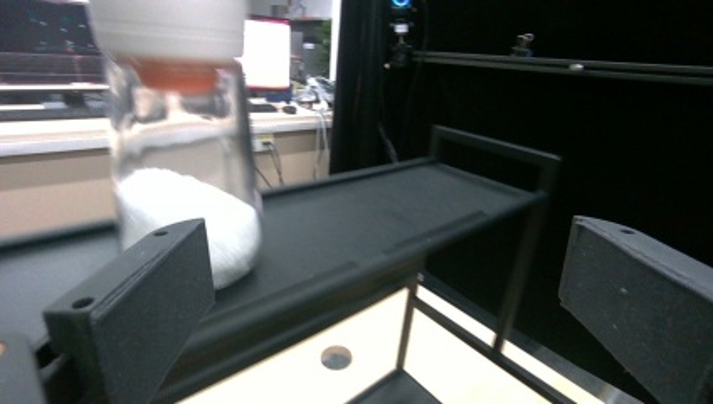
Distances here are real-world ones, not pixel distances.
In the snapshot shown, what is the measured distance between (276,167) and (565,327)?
1341mm

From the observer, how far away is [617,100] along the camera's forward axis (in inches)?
35.95

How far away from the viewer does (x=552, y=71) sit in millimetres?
1012

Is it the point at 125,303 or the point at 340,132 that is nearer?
the point at 125,303

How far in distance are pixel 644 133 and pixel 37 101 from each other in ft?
6.851

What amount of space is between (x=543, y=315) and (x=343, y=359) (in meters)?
0.838

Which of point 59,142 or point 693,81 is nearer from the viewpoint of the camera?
point 693,81

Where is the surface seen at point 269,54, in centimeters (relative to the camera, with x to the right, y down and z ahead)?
(-44.7, -76.0, 187.3)

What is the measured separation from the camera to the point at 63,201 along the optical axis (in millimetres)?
1264

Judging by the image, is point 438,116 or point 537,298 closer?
point 537,298

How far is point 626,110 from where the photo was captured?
901 millimetres

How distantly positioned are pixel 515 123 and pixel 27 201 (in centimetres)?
160.1

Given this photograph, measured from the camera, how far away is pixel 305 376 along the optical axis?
0.514 m

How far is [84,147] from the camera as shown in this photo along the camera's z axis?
1.224 m

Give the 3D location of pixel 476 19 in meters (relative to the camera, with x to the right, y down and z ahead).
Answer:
(0.390, -0.595, 1.181)

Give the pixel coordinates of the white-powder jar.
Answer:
(180, 169)

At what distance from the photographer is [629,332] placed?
7.5cm

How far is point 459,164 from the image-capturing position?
127.5 cm
